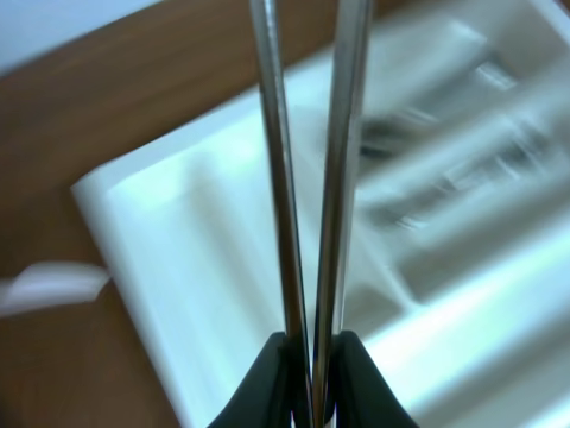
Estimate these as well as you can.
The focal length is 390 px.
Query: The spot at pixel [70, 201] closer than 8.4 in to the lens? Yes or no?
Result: No
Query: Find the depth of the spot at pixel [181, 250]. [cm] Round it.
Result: It's roughly 35 cm from the lens.
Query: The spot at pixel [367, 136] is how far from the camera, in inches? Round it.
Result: Looks like 14 in.
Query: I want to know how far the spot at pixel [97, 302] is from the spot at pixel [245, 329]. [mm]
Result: Looks like 134 mm.
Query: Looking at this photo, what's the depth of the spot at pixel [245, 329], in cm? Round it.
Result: That's 33 cm.
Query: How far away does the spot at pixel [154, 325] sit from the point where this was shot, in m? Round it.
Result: It's 0.29 m away.
